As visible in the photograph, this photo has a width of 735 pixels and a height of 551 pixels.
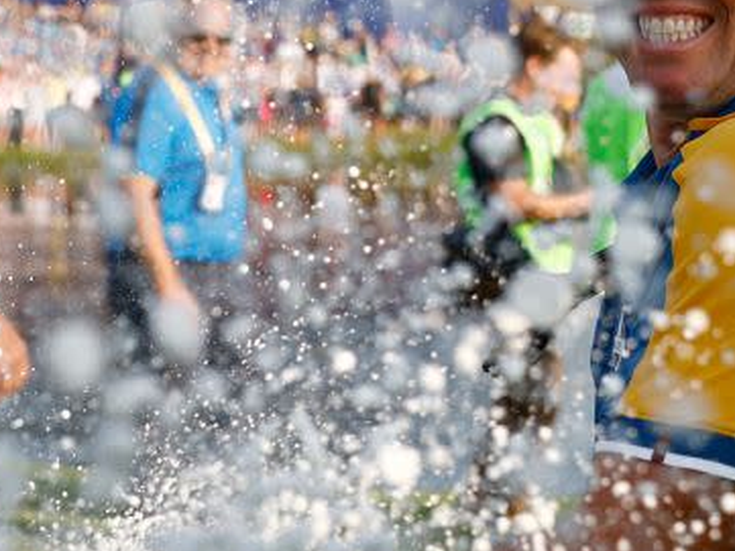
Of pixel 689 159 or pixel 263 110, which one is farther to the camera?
pixel 263 110

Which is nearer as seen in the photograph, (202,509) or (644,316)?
(644,316)

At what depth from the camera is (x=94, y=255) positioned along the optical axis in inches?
591

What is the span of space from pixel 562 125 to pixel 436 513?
5.90ft

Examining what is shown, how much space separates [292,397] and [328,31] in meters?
2.81

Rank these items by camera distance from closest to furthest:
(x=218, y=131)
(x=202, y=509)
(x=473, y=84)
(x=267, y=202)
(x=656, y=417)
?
(x=656, y=417), (x=202, y=509), (x=218, y=131), (x=473, y=84), (x=267, y=202)

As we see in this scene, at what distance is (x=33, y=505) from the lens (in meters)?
6.17

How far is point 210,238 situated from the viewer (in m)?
5.62

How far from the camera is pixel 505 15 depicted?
9118mm

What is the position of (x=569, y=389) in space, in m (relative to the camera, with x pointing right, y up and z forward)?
(0.77, -0.44, 7.23)

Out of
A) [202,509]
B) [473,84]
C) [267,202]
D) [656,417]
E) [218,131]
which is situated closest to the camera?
[656,417]

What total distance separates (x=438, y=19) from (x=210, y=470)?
6.21 m

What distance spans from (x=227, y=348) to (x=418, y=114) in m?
2.31

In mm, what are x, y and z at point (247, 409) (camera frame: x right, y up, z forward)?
(-412, -462, 6489)

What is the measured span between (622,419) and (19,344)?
7.25 feet

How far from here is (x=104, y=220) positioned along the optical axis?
19.3ft

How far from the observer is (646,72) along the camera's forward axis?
2113 millimetres

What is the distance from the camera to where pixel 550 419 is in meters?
6.76

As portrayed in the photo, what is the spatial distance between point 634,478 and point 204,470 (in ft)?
9.80

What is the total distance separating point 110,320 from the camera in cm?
575

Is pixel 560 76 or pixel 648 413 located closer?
pixel 648 413

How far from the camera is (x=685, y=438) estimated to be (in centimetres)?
167

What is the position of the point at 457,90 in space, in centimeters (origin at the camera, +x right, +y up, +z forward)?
(39, 80, 817)
